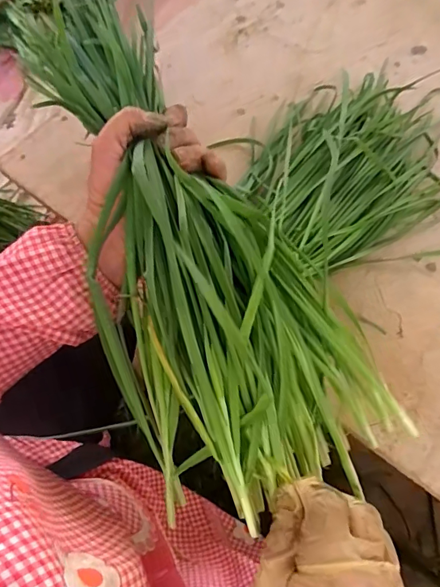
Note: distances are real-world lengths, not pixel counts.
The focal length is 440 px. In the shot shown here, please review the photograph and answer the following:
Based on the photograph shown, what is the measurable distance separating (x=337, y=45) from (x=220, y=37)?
6.58 inches

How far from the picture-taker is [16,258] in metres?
0.301

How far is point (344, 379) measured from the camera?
13.48 inches

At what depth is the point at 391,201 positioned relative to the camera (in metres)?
0.549

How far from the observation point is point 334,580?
198 millimetres

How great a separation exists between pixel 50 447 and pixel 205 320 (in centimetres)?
23.7

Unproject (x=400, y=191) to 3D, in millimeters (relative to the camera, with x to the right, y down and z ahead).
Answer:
(205, -105, 560)

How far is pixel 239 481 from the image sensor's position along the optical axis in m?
0.253

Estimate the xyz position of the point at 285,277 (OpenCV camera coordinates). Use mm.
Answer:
(44, -5, 330)

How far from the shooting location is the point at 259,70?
68.2 centimetres

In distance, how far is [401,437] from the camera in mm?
439

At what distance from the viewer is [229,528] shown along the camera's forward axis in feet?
1.635

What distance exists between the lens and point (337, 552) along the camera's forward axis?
0.207 meters

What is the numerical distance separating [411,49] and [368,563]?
2.339ft

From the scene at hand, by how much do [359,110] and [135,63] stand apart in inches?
14.26

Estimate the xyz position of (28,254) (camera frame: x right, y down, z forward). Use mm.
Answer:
(-133, -21, 303)

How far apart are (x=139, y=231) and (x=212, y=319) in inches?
3.19
